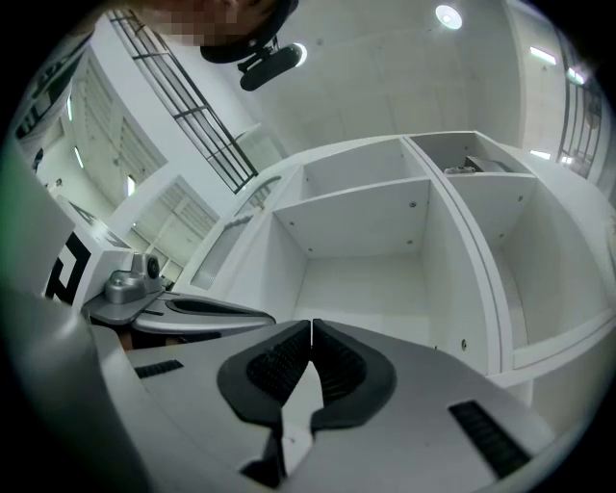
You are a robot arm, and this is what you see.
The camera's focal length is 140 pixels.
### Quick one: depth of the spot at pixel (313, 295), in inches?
About 18.0 in

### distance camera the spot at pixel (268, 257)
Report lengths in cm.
About 38.6 cm

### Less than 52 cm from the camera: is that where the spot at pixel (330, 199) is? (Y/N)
Y

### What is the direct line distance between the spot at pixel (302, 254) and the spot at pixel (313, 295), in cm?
About 15.1 cm

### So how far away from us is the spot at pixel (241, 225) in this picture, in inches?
About 18.0 in

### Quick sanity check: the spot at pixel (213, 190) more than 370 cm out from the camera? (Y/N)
N

